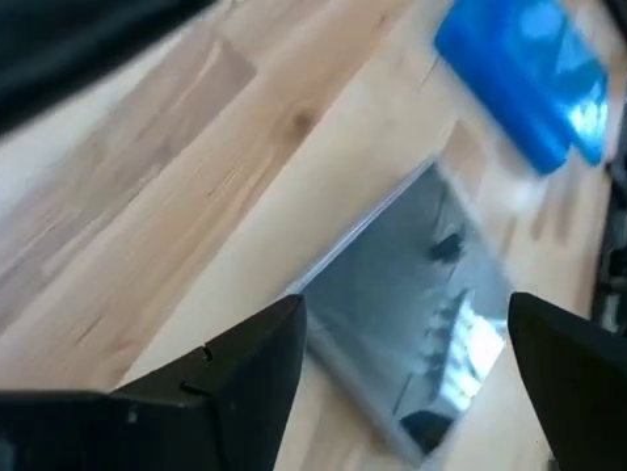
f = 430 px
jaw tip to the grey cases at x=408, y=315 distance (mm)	167
